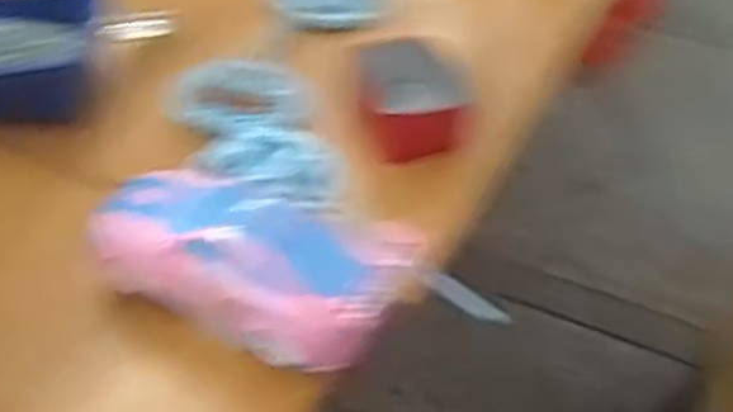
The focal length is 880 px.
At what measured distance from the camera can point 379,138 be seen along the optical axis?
2.369 feet

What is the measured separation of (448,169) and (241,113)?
0.167m

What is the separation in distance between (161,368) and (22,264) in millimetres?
123

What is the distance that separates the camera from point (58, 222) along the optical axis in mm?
614

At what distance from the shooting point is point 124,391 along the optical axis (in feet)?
1.798

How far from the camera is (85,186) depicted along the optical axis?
65.1cm

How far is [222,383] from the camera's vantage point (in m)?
0.566

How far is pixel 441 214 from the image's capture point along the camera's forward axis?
71.7 cm

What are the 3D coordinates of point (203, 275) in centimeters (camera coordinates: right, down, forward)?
(-9.8, 4.2, 51.9)

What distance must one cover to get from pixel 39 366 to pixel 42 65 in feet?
0.935

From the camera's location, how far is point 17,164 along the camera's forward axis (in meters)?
0.677

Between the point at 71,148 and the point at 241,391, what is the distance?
0.873ft

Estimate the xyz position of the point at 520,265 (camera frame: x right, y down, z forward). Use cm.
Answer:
(28.7, 11.7, 173.7)

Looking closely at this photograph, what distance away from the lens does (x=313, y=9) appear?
2.748 feet

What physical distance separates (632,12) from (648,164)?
1.002ft

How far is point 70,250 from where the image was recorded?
1.955ft

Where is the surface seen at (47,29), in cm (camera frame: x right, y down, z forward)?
(-26.5, -14.6, 71.6)

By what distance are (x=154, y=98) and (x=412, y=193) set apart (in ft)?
0.779
